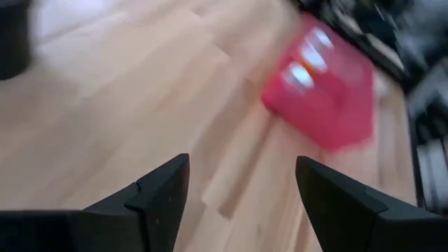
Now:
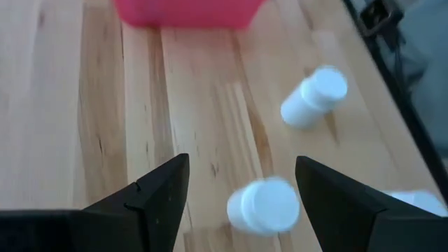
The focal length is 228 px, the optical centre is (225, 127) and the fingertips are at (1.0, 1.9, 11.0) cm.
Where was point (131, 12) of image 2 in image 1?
[270, 96]
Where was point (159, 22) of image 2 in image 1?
[282, 112]
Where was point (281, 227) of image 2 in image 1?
out of view
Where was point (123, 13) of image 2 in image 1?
[264, 93]
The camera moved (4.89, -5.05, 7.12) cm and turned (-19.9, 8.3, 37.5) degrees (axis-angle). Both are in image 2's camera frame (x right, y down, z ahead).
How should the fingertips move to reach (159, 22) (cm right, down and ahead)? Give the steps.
Same point in image 1: (282, 112)
Lens distortion: small
With the camera's turn undone = (282, 112) rotated by (19.9, -8.3, -37.5) degrees = (205, 9)
Shift in x = 205 - 159 = 46 px
Pixels from centre = 205 - 225 = -20 px
Depth = (focal length · move right - pixels from centre · move ahead) / shift = (228 · 4.89 - (-20) · 7.12) / 46 = (1114.92 - (-142.4)) / 46 = 1257.32 / 46 = 27.3 cm
Right of the camera ≈ -7.9 cm
Down from the camera ≈ -12.8 cm
Offset = (right, down, depth) - fingertips = (-7.9, -12.8, 27.3) - (1.0, 1.9, 11.0) = (-8.9, -14.7, 16.3) cm
Between the fingers? no
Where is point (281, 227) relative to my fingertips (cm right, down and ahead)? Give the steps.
Same point in image 1: out of view, so can't triangulate
Estimated depth ≈ 15.5 cm
Right of the camera = (x - centre x) · depth / focal length = (281 - 225) · 15.5 / 228 = 3.8 cm
Down from the camera = (y - centre y) · depth / focal length = (227 - 127) · 15.5 / 228 = 6.8 cm
Offset = (right, down, depth) - fingertips = (3.8, 6.8, 15.5) - (1.0, 1.9, 11.0) = (2.8, 4.9, 4.5) cm
Between the fingers? no
